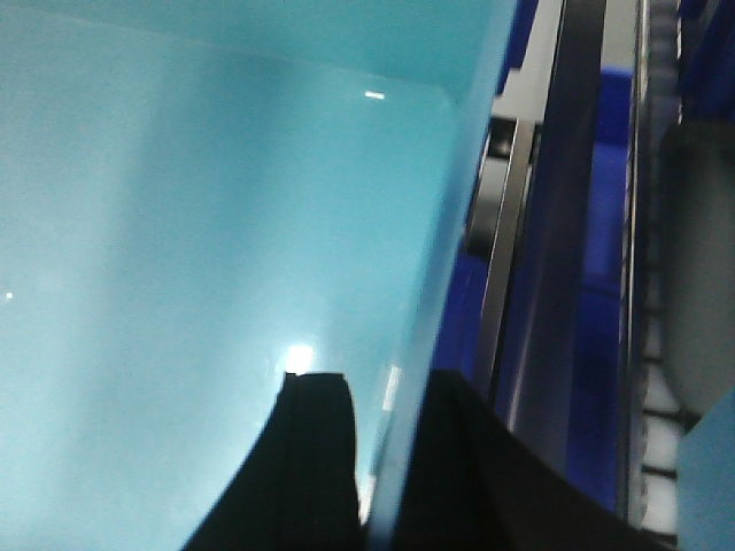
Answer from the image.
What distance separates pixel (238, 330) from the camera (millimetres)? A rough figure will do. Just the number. 197
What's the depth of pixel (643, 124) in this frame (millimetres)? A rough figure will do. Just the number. 459
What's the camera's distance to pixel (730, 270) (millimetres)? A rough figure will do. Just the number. 385
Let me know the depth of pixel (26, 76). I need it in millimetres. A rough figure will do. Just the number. 218
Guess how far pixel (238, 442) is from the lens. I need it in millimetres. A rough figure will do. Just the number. 197
